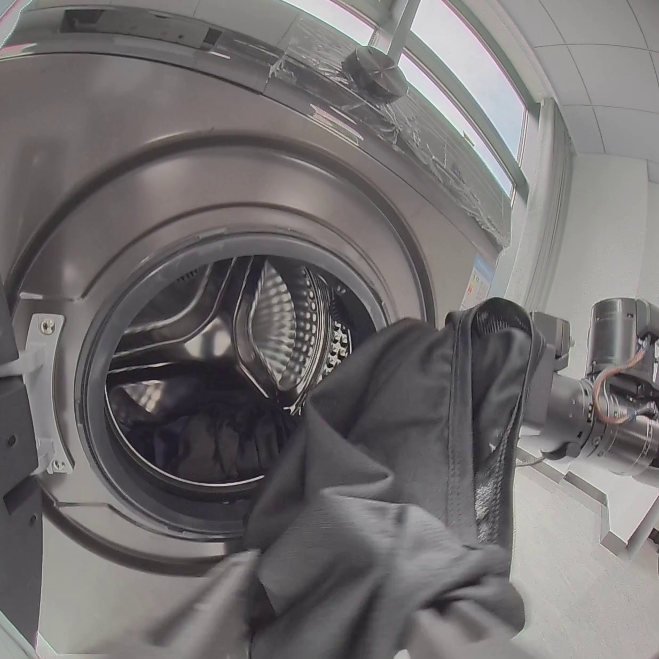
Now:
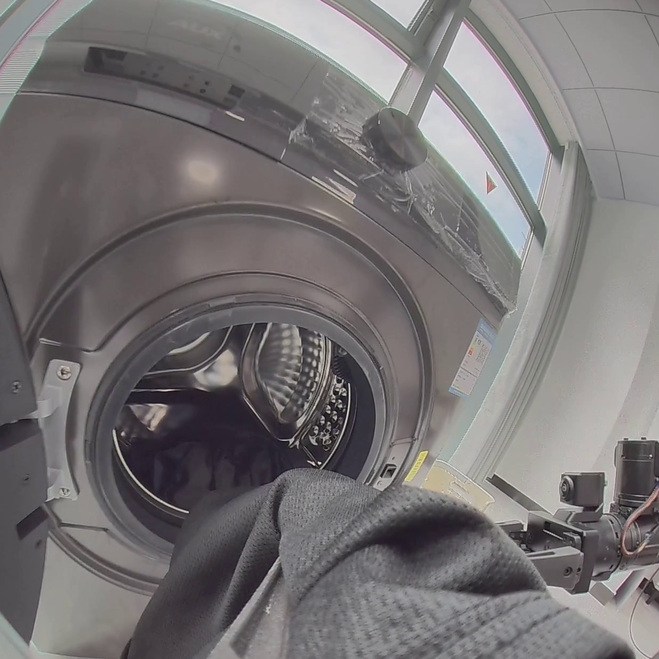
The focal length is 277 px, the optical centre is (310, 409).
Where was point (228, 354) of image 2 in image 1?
[219, 322]
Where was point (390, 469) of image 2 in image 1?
hidden
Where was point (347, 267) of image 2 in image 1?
[339, 197]
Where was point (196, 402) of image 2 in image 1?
[192, 374]
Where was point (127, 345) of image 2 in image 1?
[114, 288]
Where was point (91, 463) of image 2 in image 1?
[83, 426]
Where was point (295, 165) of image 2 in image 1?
[277, 96]
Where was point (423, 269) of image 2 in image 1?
[415, 200]
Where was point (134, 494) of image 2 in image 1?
[136, 467]
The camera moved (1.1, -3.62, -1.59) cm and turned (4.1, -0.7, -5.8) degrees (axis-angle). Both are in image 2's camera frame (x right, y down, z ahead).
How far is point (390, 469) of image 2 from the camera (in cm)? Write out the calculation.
In image 1: hidden, so can't triangulate
Depth by eye ~ 37.8 cm
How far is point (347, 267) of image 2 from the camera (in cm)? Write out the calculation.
In image 1: (339, 197)
Lens distortion: too large to triangulate
Depth by eye ~ 22.4 cm
